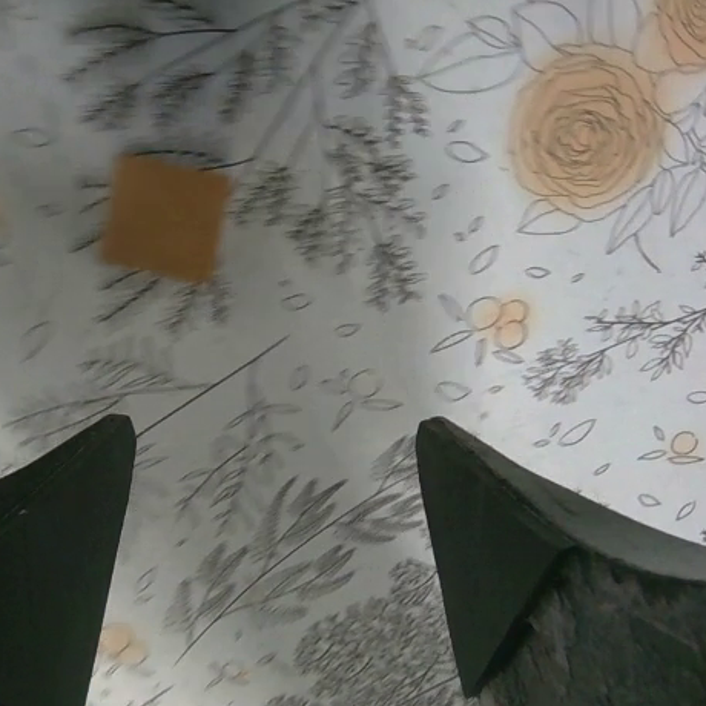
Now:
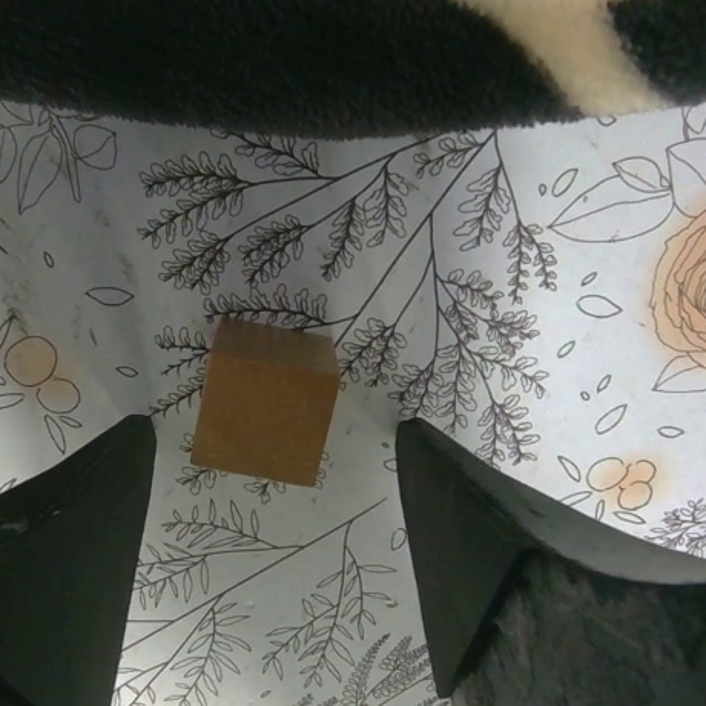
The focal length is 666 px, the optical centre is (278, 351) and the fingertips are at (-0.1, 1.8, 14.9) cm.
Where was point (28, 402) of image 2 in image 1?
out of view
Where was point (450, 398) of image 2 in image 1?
[340, 237]
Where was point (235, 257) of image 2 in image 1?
[144, 102]
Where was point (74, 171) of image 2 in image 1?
[2, 20]
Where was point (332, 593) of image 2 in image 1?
[240, 434]
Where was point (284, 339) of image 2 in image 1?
[187, 178]
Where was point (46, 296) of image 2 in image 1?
out of view
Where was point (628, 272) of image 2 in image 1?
[489, 120]
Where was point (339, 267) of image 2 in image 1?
[236, 113]
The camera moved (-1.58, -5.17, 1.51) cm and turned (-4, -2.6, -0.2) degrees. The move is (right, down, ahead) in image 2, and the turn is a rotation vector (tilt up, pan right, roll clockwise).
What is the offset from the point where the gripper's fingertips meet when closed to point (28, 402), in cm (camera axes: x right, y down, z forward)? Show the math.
Same point in image 1: out of view, so can't triangulate
Depth ~ 15.3 cm
Right of the camera = (x - centre x) * depth / focal length = (28 - 278) * 15.3 / 666 = -5.7 cm
Down from the camera = (y - centre y) * depth / focal length = (402 - 351) * 15.3 / 666 = 1.2 cm
From the fingertips = (right, down, depth) - fingertips = (-5.7, 1.2, 15.3) - (-0.1, 1.8, 14.9) = (-5.6, -0.6, 0.4) cm
Would closing now pinch that exact spot? no
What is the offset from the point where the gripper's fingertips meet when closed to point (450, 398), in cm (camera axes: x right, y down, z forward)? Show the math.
Same point in image 1: (340, 237)
Lens distortion: small
Corrected for the turn = (340, 237) rotated by (4, 2.6, 0.2) degrees = (372, 188)
Parallax in y = 188 - 398 = -210 px
Pixels from centre = 188 - 351 = -163 px
Depth = (focal length * move down - pixels from centre * move ahead) / parallax = (666 * (-5.17) - (-163) * 1.51) / (-210) = (-3443.22 - (-246.13)) / (-210) = -3197.09 / (-210) = 15.2 cm
Right of the camera = (x - centre x) * depth / focal length = (450 - 278) * 15.2 / 666 = 3.9 cm
Down from the camera = (y - centre y) * depth / focal length = (398 - 351) * 15.2 / 666 = 1.1 cm
From the fingertips = (right, down, depth) - fingertips = (3.9, 1.1, 15.2) - (-0.1, 1.8, 14.9) = (4.0, -0.7, 0.3) cm
Would closing now pinch that exact spot? maybe
